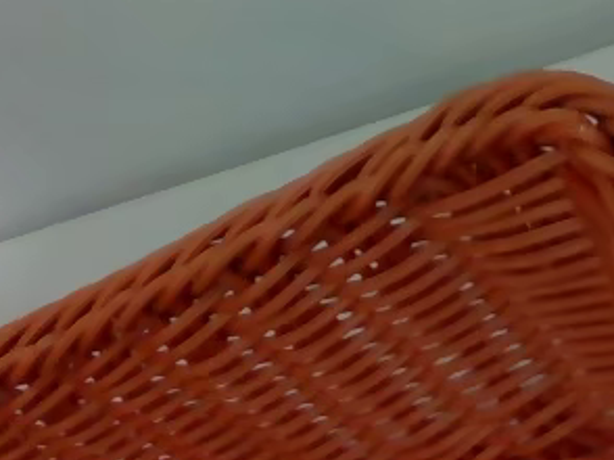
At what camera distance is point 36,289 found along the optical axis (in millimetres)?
632

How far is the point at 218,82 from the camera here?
555 mm

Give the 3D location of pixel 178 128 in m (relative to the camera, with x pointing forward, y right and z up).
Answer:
(0.588, -0.058, 0.047)

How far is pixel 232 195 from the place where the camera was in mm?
585

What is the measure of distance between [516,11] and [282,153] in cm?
14.1

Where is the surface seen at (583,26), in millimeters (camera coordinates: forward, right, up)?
(486, 108, 80)

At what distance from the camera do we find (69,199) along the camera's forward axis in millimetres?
648

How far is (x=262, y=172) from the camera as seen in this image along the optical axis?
0.579 meters

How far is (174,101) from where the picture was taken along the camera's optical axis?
0.571 metres

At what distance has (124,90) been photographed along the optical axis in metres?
0.572

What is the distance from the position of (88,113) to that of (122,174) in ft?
0.145

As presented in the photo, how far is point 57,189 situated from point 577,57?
0.281m

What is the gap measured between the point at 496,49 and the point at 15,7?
0.200m

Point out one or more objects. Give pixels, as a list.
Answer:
- basket (402, 325)

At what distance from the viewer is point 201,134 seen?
0.588 m
